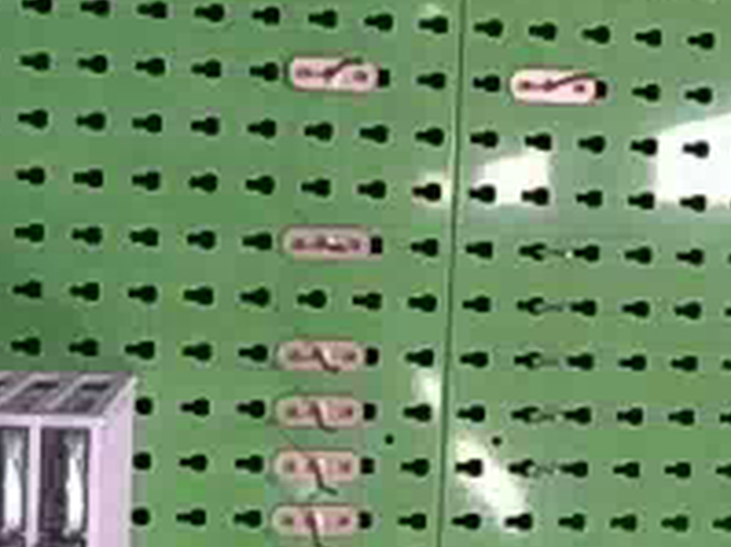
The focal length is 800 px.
Query: What's the camera depth reading for point (284, 23)? Tell me briefly.
Result: The depth is 67.9 cm.
Query: Depth estimate for point (596, 163), please. Tell me briefly.
Result: It's roughly 72.6 cm from the lens.
Query: What's the camera's distance to point (405, 449)? Tell me briefly.
Result: Point (405, 449) sits about 72.4 cm away.
Query: I want to know how far point (53, 343) is from the camera. Tell me briefly.
Result: Roughly 67.4 cm from the viewpoint.
Query: What's the depth to point (710, 115)? Tell me briefly.
Result: It's 73.7 cm away.
